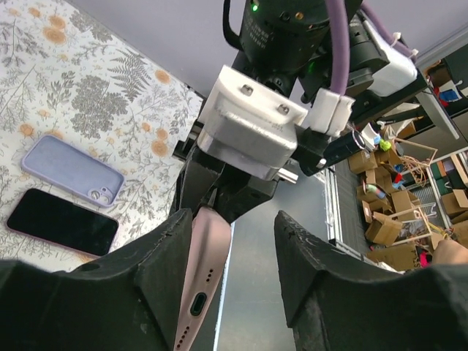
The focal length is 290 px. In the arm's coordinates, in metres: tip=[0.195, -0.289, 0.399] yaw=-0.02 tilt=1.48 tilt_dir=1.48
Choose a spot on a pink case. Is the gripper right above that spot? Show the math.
Pink case: at (210, 244)
Where the gripper would land: (226, 217)
Gap right in the picture ≈ -0.010 m
Gap up in the picture ≈ -0.017 m
Picture right, in the arm's axes = (cos(yaw), sin(yaw)) = (cos(-0.02), sin(-0.02)) = (1.000, -0.020)
Picture up, in the arm's axes = (-sin(yaw), cos(yaw)) = (0.020, 1.000)
Move = gap right × picture right + gap up × picture up = -0.010 × (1.000, -0.020) + (-0.017) × (0.020, 1.000) = (-0.010, -0.017) m
Goal = tip + move = (0.195, -0.289) + (-0.010, -0.017) = (0.185, -0.306) m
Distance to move = √((-0.010)² + (-0.017)²) = 0.01972 m
Lined up (within 0.02 m)? 0.01972 < 0.02, so yes
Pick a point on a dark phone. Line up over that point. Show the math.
Dark phone: at (44, 216)
Where the gripper would land: (226, 217)
Gap right in the picture ≈ -0.066 m
Gap up in the picture ≈ 0.120 m
Picture right, in the arm's axes = (cos(yaw), sin(yaw)) = (cos(-0.02), sin(-0.02)) = (1.000, -0.020)
Picture up, in the arm's axes = (-sin(yaw), cos(yaw)) = (0.020, 1.000)
Move = gap right × picture right + gap up × picture up = -0.066 × (1.000, -0.020) + 0.120 × (0.020, 1.000) = (-0.064, 0.121) m
Goal = tip + move = (0.195, -0.289) + (-0.064, 0.121) = (0.131, -0.168) m
Distance to move = √((-0.064)² + 0.121²) = 0.137 m
Already lined up (within 0.02 m)? 0.137 ≥ 0.02, so no
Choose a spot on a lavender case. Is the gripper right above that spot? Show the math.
Lavender case: at (53, 160)
Where the gripper would land: (226, 217)
Gap right in the picture ≈ -0.087 m
Gap up in the picture ≈ 0.215 m
Picture right, in the arm's axes = (cos(yaw), sin(yaw)) = (cos(-0.02), sin(-0.02)) = (1.000, -0.020)
Picture up, in the arm's axes = (-sin(yaw), cos(yaw)) = (0.020, 1.000)
Move = gap right × picture right + gap up × picture up = -0.087 × (1.000, -0.020) + 0.215 × (0.020, 1.000) = (-0.083, 0.217) m
Goal = tip + move = (0.195, -0.289) + (-0.083, 0.217) = (0.112, -0.072) m
Distance to move = √((-0.083)² + 0.217²) = 0.232 m
Lined up (within 0.02 m)? 0.232 ≥ 0.02, so no
